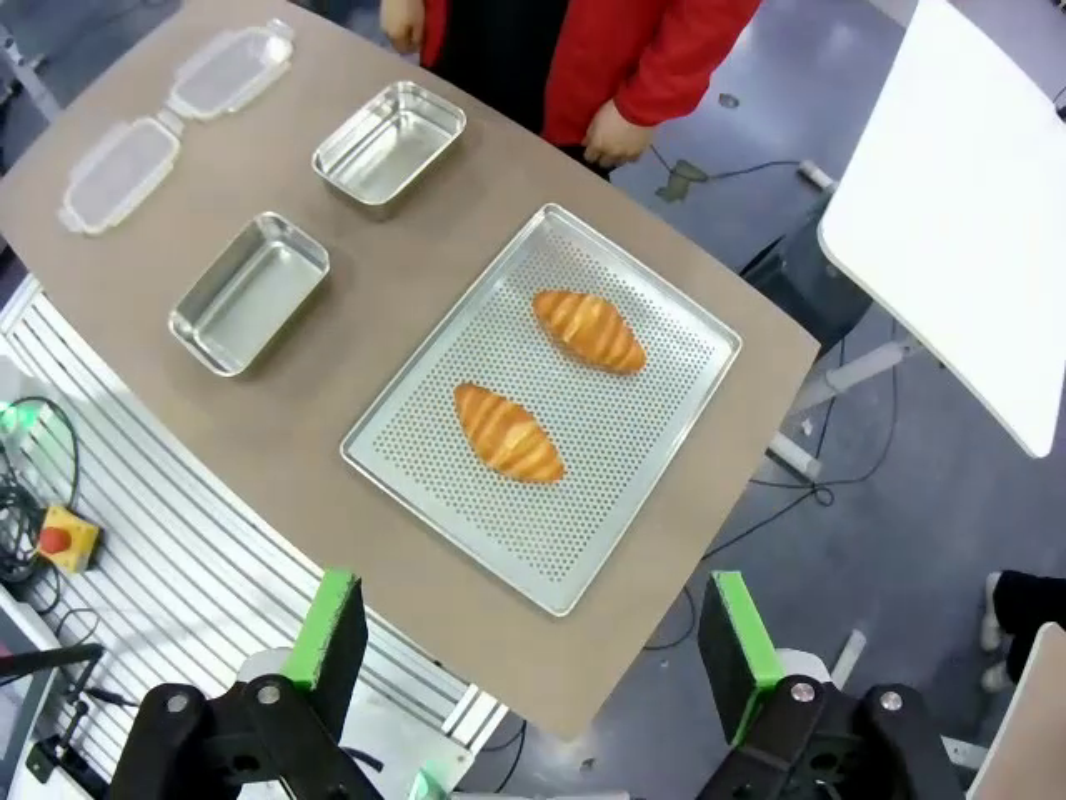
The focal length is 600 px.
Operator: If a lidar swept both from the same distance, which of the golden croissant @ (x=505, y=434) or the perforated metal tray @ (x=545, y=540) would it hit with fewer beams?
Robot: the golden croissant
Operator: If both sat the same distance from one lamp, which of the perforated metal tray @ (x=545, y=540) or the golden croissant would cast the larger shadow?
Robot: the perforated metal tray
